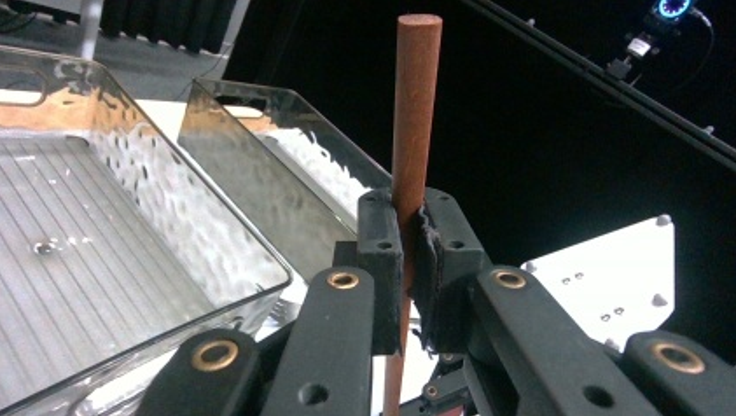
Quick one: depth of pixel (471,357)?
Estimated at 78 mm.

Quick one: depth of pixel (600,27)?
Estimated at 955 mm.

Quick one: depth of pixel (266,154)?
Estimated at 348 mm.

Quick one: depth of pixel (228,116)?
Estimated at 366 mm.

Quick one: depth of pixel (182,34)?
Estimated at 2108 mm.

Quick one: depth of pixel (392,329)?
Estimated at 80 mm.

